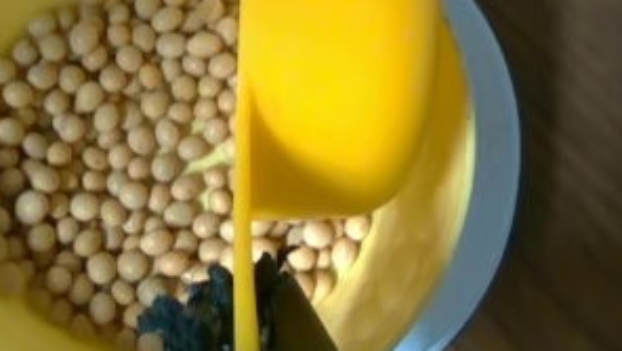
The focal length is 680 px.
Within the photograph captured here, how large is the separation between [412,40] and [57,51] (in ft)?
0.326

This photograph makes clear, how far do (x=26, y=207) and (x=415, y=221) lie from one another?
86 mm

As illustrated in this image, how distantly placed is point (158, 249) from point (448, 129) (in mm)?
70

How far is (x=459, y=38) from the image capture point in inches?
7.11

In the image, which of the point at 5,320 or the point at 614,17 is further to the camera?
the point at 614,17

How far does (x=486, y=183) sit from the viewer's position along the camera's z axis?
17.7 centimetres

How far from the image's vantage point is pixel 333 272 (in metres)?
0.164

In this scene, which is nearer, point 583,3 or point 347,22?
point 347,22

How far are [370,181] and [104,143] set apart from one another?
83mm

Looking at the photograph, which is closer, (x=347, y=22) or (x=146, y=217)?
(x=347, y=22)

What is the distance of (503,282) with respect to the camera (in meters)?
0.213

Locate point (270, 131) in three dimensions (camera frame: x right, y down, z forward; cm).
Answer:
(-0.6, -0.6, 9.5)

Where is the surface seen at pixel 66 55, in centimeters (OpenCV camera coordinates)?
(-6.1, -2.9, 16.2)

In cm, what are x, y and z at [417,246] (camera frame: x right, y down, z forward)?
(2.1, 1.4, 14.2)

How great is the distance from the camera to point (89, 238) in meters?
0.156

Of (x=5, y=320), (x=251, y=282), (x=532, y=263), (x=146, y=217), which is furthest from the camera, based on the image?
(x=532, y=263)

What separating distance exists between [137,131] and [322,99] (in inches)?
3.17

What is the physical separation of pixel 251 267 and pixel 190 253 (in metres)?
0.085

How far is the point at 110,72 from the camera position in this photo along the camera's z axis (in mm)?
162

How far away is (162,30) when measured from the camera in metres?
0.165

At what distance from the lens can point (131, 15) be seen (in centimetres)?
16.8

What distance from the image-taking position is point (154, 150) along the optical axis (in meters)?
0.163

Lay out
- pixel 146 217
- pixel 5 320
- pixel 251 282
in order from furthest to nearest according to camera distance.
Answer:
pixel 146 217, pixel 5 320, pixel 251 282
